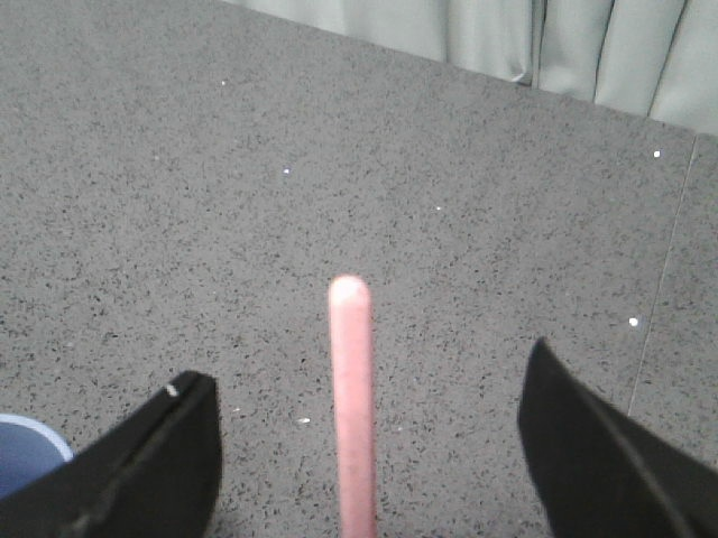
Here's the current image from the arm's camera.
Does hugging the right side of the frame give less or more clearance from the blue cup than hugging the left side? Answer in JSON.
Answer: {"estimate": "more"}
Does dragging the blue cup leftward take it away from the middle of the image? Answer in JSON.
Answer: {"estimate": "yes"}
